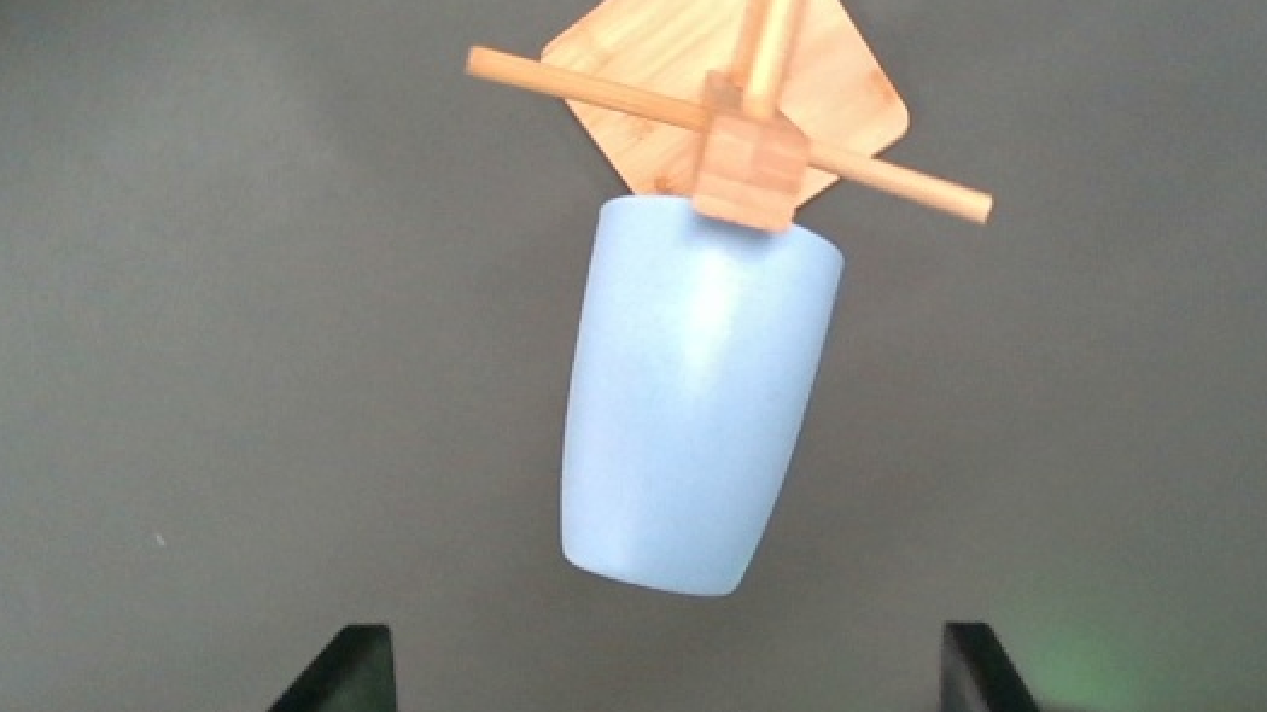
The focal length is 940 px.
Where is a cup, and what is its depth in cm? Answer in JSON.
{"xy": [708, 312], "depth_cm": 25.6}
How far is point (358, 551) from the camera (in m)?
0.641
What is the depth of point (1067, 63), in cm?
56.0
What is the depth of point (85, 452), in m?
0.618
